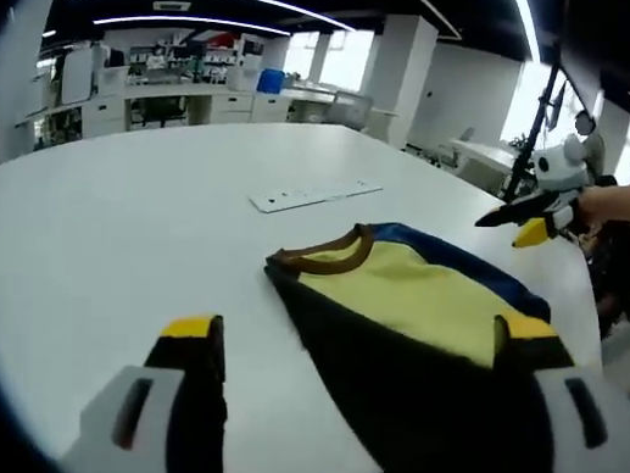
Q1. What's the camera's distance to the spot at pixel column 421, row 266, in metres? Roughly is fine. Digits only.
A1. 0.31

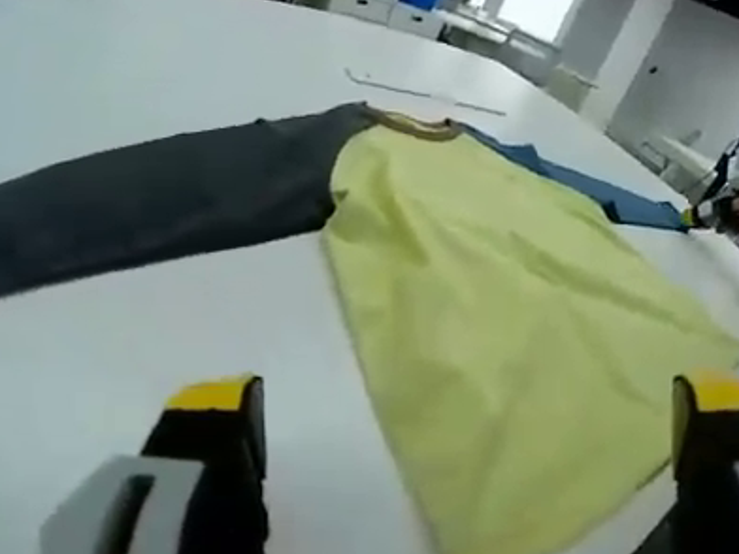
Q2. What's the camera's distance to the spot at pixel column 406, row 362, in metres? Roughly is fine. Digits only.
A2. 0.19

